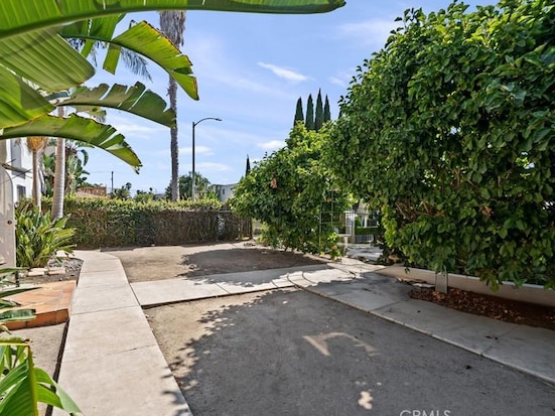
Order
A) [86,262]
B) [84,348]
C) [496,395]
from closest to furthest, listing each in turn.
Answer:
[496,395]
[84,348]
[86,262]

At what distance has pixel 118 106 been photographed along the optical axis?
2.49m

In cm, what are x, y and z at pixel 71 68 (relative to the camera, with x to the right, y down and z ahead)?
(-95, -64, 135)

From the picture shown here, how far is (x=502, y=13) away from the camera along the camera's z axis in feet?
13.0

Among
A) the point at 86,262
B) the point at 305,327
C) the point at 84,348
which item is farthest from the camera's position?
the point at 86,262

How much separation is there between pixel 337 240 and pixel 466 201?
539 cm

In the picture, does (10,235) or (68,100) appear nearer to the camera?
(68,100)

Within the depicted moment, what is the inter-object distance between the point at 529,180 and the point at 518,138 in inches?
22.2

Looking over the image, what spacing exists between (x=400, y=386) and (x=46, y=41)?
3.51 meters

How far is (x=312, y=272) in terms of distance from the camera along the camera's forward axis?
24.4 feet

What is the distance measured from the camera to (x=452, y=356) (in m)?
3.40

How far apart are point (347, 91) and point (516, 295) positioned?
4732 mm

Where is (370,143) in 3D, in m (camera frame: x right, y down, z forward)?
(1.62, -1.13, 5.34)

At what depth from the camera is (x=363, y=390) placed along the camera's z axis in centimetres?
273

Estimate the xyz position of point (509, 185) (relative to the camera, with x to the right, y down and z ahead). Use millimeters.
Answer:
(2792, -266, 3719)

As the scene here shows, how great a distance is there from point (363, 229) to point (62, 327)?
1494 centimetres

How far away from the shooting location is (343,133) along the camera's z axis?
578cm

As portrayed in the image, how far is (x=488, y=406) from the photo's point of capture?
2522 mm

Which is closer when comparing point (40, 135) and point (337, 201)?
point (40, 135)

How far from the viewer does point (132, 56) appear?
44.0 feet

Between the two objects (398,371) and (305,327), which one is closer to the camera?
(398,371)

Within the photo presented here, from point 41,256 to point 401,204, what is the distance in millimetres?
7461

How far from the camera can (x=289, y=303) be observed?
5.15 metres
